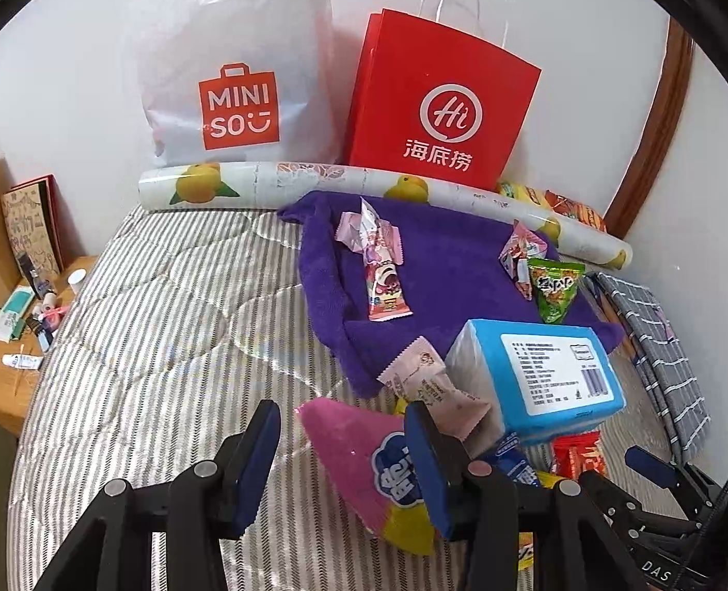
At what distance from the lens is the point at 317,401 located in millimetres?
148

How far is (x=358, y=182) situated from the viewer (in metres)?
0.350

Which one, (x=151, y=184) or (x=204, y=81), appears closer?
(x=204, y=81)

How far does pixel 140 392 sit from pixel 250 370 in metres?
0.087

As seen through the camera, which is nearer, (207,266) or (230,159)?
(207,266)

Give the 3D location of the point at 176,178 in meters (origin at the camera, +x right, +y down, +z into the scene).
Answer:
(-0.208, -0.140, 0.298)

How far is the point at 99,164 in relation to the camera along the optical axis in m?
0.381

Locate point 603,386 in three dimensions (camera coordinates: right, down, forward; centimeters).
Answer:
(20.1, 6.8, 20.0)

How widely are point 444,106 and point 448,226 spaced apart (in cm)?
15.8

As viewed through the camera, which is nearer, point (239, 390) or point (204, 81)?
point (239, 390)

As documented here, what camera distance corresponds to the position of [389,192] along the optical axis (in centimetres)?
36.3

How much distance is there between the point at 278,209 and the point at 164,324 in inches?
7.71

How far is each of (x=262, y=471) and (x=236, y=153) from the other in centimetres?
34.2

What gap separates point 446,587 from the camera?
0.127 metres

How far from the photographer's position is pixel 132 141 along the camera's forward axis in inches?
14.89

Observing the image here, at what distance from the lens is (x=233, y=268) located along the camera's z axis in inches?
11.23

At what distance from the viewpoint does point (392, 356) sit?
21.7cm

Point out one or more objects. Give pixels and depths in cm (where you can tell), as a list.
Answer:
- white shopping bag [233, 72]: 25.4 cm
- striped mattress [152, 331]: 21.6 cm
- purple towel [449, 263]: 35.9 cm
- cluttered wooden bedside table [1, 372]
- green packet [554, 290]: 31.4 cm
- red paper bag [440, 97]: 33.0 cm
